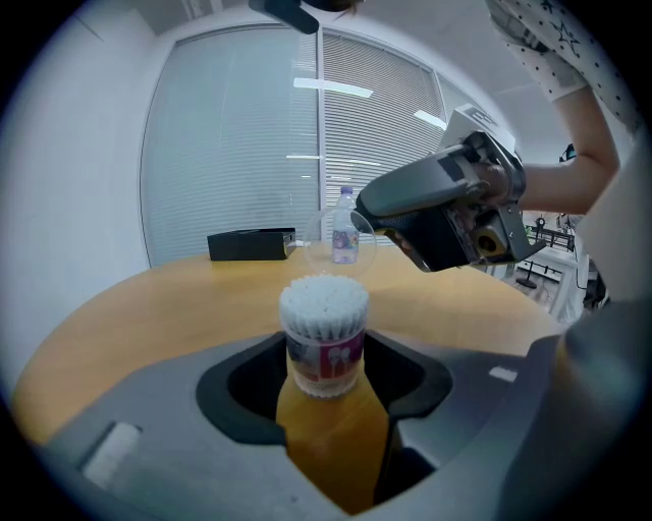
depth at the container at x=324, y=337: 7 centimeters.
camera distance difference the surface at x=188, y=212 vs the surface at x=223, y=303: 43 centimeters.
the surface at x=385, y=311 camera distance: 19 centimeters.
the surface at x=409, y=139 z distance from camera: 82 centimeters.
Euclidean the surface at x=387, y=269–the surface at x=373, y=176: 72 centimeters.
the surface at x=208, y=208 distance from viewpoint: 66 centimeters.
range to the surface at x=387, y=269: 36 centimeters.
